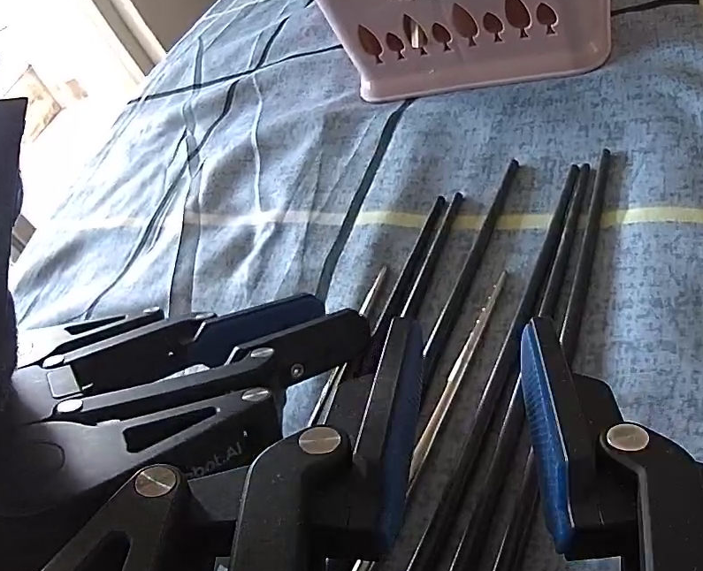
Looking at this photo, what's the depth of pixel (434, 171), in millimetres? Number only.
244
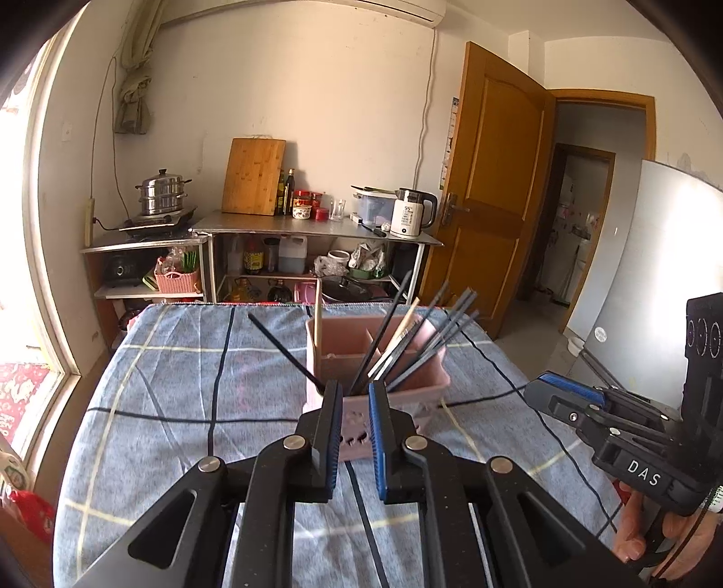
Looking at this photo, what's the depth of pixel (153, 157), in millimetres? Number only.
1085
